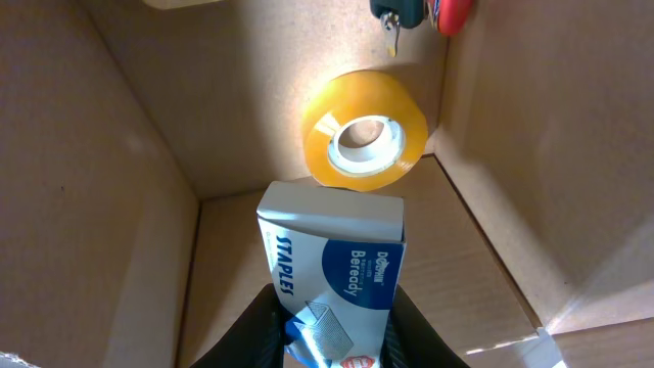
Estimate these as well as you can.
the spot at (506, 93) z-depth = 4 inches.
measured depth of the spot at (123, 237) = 4 inches.
depth reading for the spot at (417, 250) = 6 inches.
